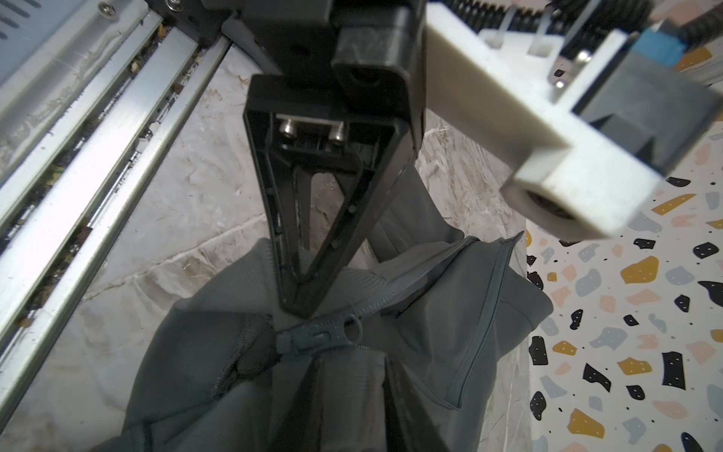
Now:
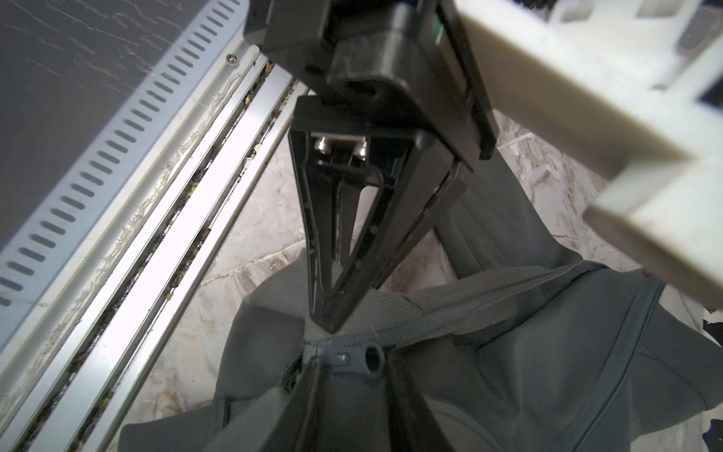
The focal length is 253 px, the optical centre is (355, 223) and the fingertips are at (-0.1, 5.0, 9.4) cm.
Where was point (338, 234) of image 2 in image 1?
[298, 220]
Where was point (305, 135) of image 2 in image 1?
[269, 116]
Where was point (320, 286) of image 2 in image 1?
[291, 272]
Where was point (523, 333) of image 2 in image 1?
[430, 298]
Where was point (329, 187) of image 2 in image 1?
[287, 172]
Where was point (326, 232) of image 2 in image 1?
[289, 218]
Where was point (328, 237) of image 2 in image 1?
[292, 223]
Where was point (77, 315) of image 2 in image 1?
out of view
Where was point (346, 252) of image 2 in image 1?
[308, 237]
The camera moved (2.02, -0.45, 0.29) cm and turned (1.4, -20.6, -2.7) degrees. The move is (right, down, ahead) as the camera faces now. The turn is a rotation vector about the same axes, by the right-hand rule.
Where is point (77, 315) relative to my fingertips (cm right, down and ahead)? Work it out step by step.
In image 1: out of view, so can't triangulate
Depth by eye ≈ 19.5 cm
Right of the camera ≈ -21.6 cm
Down from the camera ≈ 6.7 cm
From the fingertips = (right, down, depth) - fingertips = (-21.6, 6.7, 19.5) - (-0.1, 5.0, 9.4) = (-21.5, 1.7, 10.1) cm
If I closed now, would that point be between the fingertips? no
